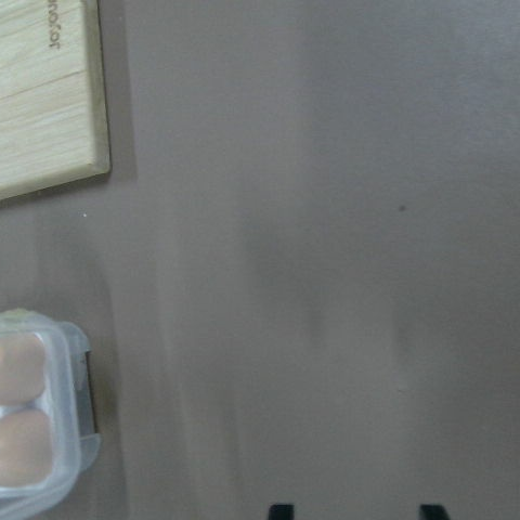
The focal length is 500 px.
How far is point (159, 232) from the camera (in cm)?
31.6
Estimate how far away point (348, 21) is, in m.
0.287
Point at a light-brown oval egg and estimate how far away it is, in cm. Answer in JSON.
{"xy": [12, 452], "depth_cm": 27.5}
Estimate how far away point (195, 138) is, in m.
0.312
